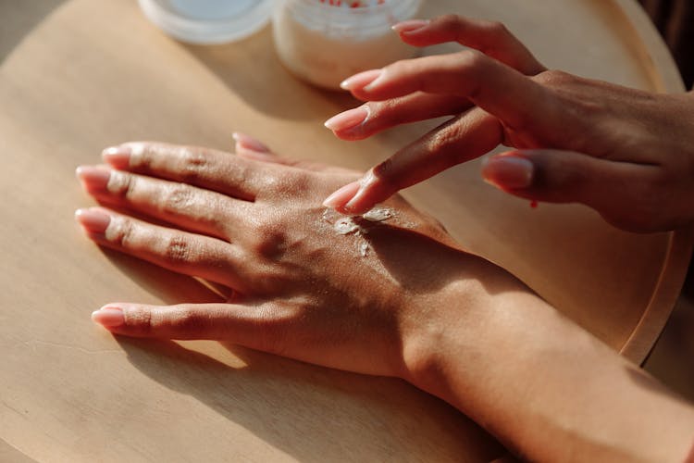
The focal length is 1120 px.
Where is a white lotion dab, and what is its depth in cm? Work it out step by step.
Pixel: (358, 225)
Opposite edges: (324, 220), (394, 216)
Apparent span = sqrt((394 - 324)^2 + (220 - 216)^2) = 70 px
Real span ≈ 2.7 cm
Distance from the camera = focal length * real span / apparent span = 1120 * 2.7 / 70 = 43.2 cm
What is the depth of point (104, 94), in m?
0.469
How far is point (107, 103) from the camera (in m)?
0.467
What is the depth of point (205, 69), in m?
0.482
